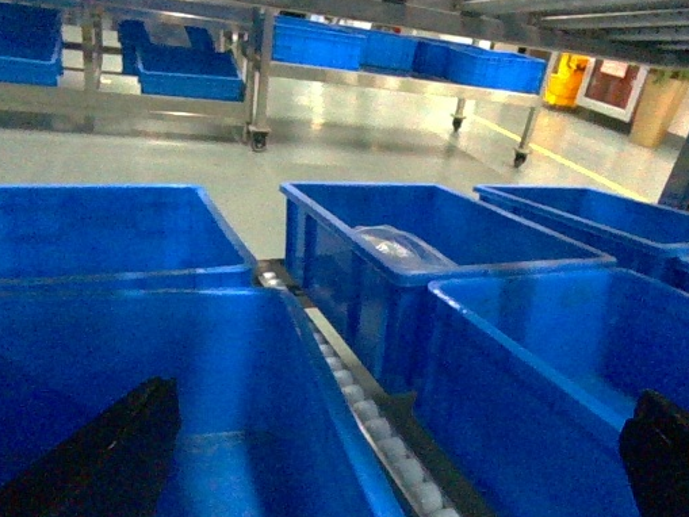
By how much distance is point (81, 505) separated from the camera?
7.0cm

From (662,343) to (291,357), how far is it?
19.44 inches

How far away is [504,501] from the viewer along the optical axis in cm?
49.5

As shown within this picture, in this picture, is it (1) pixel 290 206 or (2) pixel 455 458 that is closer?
(2) pixel 455 458

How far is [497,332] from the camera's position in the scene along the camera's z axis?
0.50 metres

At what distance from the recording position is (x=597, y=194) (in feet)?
4.25

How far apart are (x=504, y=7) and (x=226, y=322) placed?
67.6 cm

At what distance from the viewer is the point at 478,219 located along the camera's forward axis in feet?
3.35

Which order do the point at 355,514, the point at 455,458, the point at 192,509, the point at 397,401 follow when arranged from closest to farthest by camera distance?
the point at 355,514
the point at 192,509
the point at 455,458
the point at 397,401

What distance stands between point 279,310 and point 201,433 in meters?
0.15

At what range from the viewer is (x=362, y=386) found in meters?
0.70

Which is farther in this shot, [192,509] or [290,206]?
[290,206]

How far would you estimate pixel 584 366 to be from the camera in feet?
2.49

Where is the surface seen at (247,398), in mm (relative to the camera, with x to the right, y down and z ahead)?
(-98, 142, 551)

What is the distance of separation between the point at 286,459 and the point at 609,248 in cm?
65.8

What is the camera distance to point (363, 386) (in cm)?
75.9

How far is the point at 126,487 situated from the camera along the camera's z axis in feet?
0.26

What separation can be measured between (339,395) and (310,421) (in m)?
0.05

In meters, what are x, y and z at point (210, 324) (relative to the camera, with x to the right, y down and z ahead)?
(-0.131, 0.064, 0.535)

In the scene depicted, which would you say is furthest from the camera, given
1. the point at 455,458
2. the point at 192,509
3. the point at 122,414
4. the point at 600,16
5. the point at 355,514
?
the point at 600,16

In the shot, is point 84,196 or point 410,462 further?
point 84,196

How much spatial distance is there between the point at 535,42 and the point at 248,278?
0.77 meters

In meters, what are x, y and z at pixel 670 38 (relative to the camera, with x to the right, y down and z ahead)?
(0.569, -0.385, 0.929)
